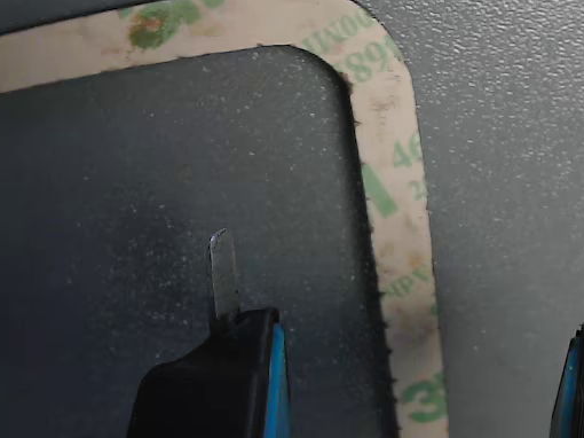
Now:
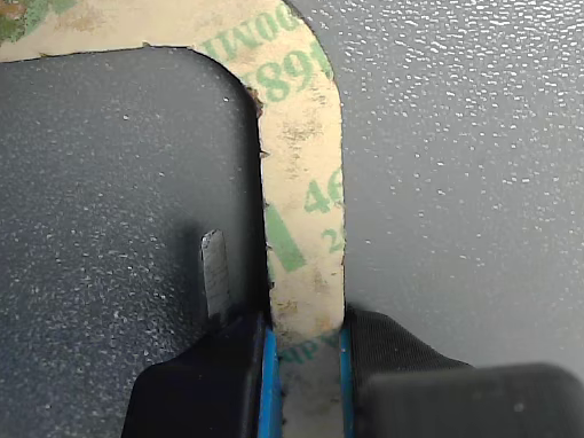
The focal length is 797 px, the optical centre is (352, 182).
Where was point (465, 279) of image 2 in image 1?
[497, 236]
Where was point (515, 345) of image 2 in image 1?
[544, 296]
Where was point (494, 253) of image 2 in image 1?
[519, 215]
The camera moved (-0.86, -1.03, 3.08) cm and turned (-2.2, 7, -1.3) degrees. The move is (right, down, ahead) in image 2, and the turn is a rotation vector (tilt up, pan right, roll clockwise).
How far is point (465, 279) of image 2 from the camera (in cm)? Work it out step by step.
Same point in image 1: (497, 236)
Lens distortion: small
Without the rotation = (497, 236) rotated by (2.2, -7, 1.3) degrees = (397, 207)
Disparity in y = 207 − 279 = -72 px
Pixels from centre = 207 − 182 = 25 px
Depth = (focal length × move down − pixels from centre × move ahead) / disparity = (797 × (-1.03) − 25 × 3.08) / (-72) = (-820.91 − 77) / (-72) = -897.91 / (-72) = 12.5 cm
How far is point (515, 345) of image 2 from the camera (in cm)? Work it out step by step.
Same point in image 1: (544, 296)
Lens distortion: too large to triangulate
Depth ≈ 13.2 cm
